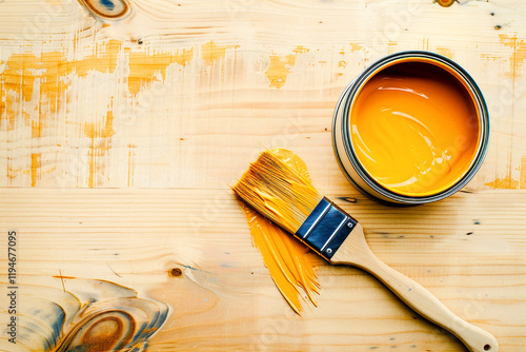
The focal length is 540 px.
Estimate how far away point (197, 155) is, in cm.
36.2
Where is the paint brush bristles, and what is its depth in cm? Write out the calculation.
Pixel: (278, 192)
Edge pixels: (247, 170), (308, 214)
Apparent size = √((308 − 247)² + (214 − 170)²) = 75 px
True size ≈ 5.0 cm
Distance from the camera = focal length × true size ÷ apparent size = 540 × 5.0 ÷ 75 = 36.0 cm
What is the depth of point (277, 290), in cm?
36.1
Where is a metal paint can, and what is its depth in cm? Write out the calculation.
Pixel: (350, 152)
Edge pixels: (341, 168), (476, 83)
Apparent size = √((476 − 341)² + (168 − 83)²) = 160 px
True size ≈ 9.9 cm
Distance from the camera = focal length × true size ÷ apparent size = 540 × 9.9 ÷ 160 = 33.4 cm
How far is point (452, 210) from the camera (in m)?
0.36
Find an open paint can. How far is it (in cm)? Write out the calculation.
Pixel: (411, 129)
Edge pixels: (342, 169), (479, 89)
Apparent size = √((479 − 342)² + (169 − 89)²) = 159 px
True size ≈ 10.3 cm
Distance from the camera = focal length × true size ÷ apparent size = 540 × 10.3 ÷ 159 = 35.0 cm
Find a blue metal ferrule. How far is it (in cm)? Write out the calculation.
Pixel: (326, 229)
Edge pixels: (310, 247), (341, 210)
Apparent size = √((341 − 310)² + (247 − 210)²) = 48 px
True size ≈ 3.1 cm
Distance from the camera = focal length × true size ÷ apparent size = 540 × 3.1 ÷ 48 = 34.9 cm
